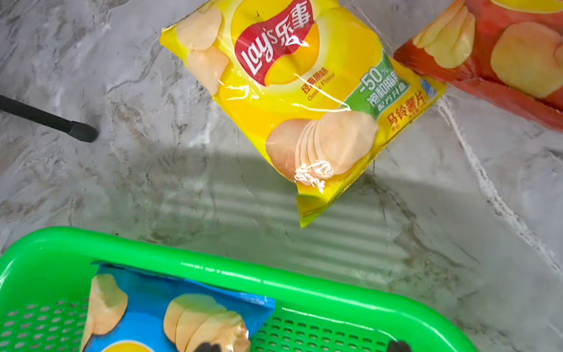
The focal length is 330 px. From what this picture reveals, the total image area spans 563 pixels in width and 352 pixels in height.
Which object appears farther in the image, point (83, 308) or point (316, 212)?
point (83, 308)

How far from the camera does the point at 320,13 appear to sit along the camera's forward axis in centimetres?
26.0

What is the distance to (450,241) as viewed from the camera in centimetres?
28.1

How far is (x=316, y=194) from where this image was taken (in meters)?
0.278

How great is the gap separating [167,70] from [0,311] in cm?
25.5

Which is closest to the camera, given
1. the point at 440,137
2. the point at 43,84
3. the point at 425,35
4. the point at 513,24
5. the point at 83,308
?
the point at 513,24

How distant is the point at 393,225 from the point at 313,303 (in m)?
0.121

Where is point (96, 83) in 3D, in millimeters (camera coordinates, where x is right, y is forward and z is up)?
(-219, 406, 104)

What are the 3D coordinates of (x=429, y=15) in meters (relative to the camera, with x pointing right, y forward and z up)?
(0.150, 0.319, 0.151)

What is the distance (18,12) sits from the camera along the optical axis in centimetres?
45.8

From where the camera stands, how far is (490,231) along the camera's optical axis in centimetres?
27.4

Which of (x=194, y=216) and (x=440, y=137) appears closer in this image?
(x=440, y=137)

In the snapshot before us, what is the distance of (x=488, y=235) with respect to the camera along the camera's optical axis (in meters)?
0.274

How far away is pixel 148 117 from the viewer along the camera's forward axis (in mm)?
380

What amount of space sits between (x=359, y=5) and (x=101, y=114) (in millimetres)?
313

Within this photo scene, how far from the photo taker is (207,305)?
25.5 cm

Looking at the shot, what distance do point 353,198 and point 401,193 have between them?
4.5 cm

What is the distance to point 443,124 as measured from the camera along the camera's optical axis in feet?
0.981

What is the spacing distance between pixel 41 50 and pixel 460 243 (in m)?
0.528

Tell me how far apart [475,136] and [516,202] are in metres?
0.064

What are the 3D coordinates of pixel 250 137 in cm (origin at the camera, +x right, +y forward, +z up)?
(-2.6, 29.1, 3.2)

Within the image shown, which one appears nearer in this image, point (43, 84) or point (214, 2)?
point (214, 2)

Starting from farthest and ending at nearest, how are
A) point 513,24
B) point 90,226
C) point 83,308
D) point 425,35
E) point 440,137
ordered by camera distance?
point 90,226 > point 83,308 > point 440,137 > point 425,35 > point 513,24
